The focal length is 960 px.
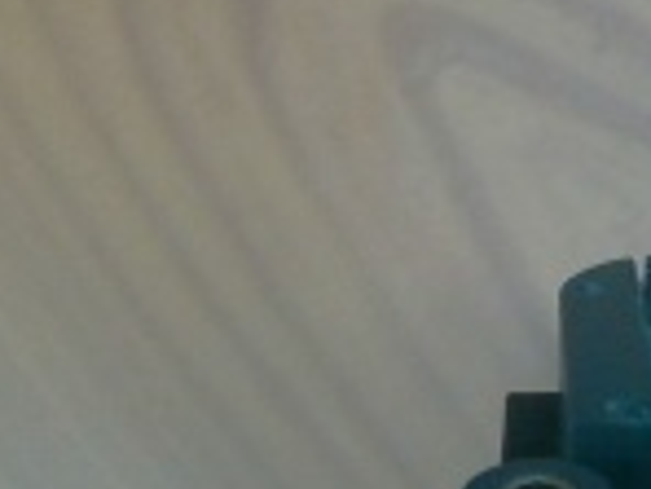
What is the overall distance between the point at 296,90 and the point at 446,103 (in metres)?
0.026

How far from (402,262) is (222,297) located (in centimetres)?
2.9

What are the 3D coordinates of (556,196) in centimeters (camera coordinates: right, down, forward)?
(3.4, -0.7, 14.0)

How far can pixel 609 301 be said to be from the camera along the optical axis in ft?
0.300

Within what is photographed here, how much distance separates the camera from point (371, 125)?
0.155m

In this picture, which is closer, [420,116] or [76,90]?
[420,116]

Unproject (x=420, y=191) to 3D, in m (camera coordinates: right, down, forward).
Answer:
(0.015, -0.008, 0.148)

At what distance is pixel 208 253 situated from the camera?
0.522 feet

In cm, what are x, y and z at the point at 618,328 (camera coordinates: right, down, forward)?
(2.7, 0.8, 8.7)

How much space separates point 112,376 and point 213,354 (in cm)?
1.7

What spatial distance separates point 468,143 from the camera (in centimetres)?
14.8

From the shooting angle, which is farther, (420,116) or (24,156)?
(24,156)

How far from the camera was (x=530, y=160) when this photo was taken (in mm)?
143

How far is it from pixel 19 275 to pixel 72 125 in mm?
27

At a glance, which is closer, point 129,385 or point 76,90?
point 129,385

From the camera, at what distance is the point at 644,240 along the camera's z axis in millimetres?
133

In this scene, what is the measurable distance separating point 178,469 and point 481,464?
4.6cm

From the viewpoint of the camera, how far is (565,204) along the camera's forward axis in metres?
0.139

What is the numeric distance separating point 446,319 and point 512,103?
3.5 cm

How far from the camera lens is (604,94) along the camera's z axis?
0.466ft

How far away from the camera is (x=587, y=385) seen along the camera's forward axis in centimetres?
7.8
